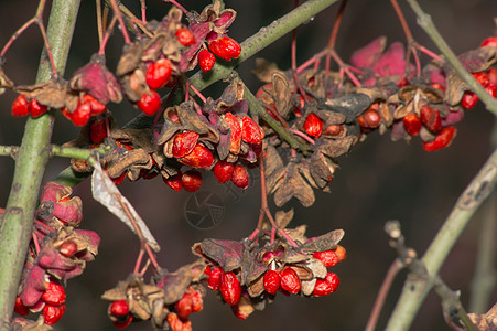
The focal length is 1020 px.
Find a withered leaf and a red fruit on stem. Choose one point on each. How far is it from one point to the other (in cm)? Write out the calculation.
Withered leaf: pixel (118, 204), depth ≈ 16.6 cm
Red fruit on stem: pixel (234, 132), depth ≈ 18.2 cm
Offset across the image ≈ 2.2 cm
Depth offset = 18.2 - 16.6 = 1.6 cm
Straight-line distance = √(offset across the image² + depth offset²) = √(2.2² + 1.6²) = 2.7 cm
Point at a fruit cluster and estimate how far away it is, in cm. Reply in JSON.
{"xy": [270, 269], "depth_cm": 19.4}
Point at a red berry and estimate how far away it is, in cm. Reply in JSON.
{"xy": [441, 139], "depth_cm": 22.7}
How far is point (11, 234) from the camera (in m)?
0.17
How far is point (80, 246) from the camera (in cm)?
17.7
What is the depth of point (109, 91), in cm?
16.6
